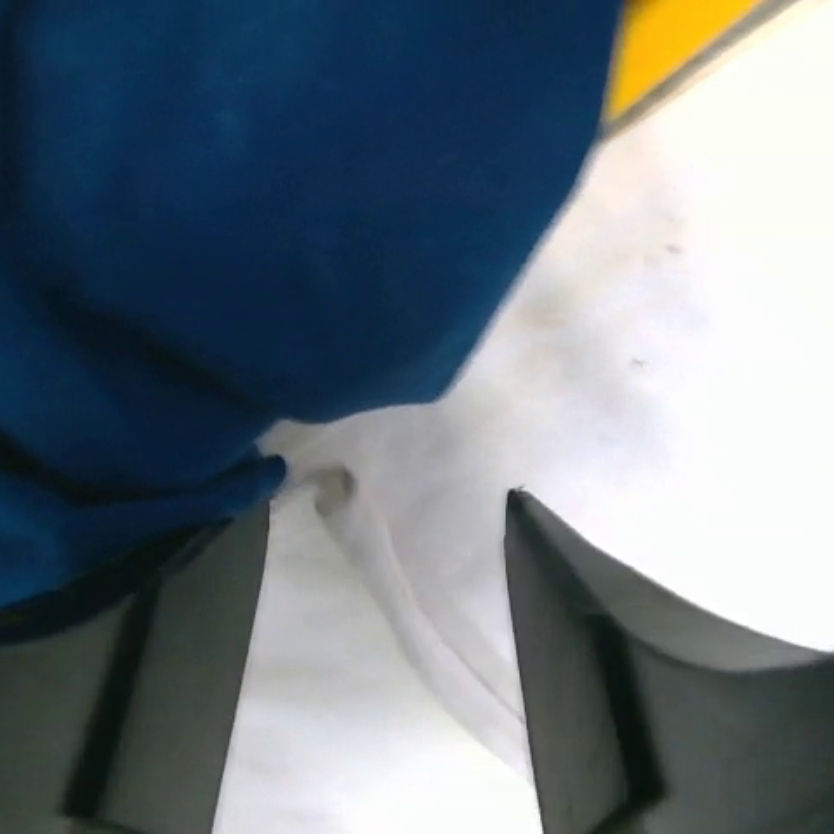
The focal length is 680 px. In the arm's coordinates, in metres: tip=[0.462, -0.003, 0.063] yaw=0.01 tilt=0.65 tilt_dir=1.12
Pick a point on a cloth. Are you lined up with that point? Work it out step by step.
Cloth: pixel (165, 226)
Going straight down, the gripper lands at: (340, 435)
Offset right in the image ≈ -0.039 m
Offset up in the image ≈ 0.058 m
Image right, in the arm's axes = (cos(yaw), sin(yaw)) = (cos(0.01), sin(0.01)) = (1.000, 0.010)
Image up, in the arm's axes = (-sin(yaw), cos(yaw)) = (-0.010, 1.000)
Move = offset right × image right + offset up × image up = -0.039 × (1.000, 0.010) + 0.058 × (-0.010, 1.000) = (-0.040, 0.058) m
New position = tip + move = (0.462, -0.003) + (-0.040, 0.058) = (0.422, 0.055) m
Distance to move = √((-0.040)² + 0.058²) = 0.070 m
Lined up (within 0.02 m)? 0.070 ≥ 0.02, so no
